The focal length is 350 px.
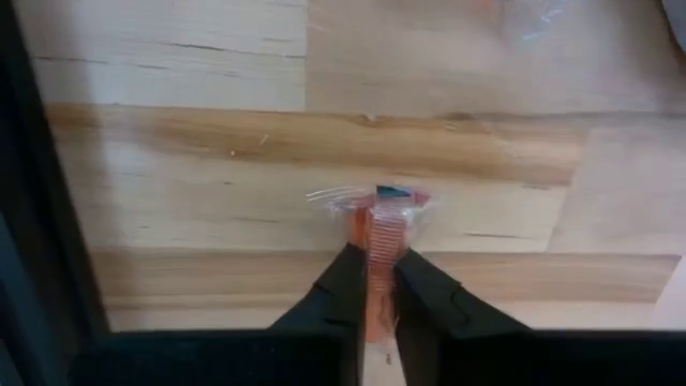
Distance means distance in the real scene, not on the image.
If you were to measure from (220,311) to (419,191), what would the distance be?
7.9 centimetres

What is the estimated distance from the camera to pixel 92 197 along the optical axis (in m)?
0.099

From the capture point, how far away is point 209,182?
10.0cm

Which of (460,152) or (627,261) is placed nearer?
(460,152)

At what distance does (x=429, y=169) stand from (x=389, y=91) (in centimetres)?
2.6

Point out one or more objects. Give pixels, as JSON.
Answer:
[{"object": "clear wrapper twist", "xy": [388, 197]}]

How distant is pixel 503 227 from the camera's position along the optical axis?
0.371 ft

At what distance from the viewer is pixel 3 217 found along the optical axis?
81 millimetres

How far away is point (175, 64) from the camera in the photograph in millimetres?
86

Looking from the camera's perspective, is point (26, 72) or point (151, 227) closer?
point (26, 72)

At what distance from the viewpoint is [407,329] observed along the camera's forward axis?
0.253ft

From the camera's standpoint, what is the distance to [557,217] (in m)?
0.113

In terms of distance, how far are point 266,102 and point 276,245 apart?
0.044 m

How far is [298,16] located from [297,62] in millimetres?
11

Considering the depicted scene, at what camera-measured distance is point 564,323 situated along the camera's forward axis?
0.438 feet

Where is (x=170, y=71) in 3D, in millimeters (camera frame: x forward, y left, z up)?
(87, 44, 31)

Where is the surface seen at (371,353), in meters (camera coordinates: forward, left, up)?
(0.132, -0.010, -0.060)
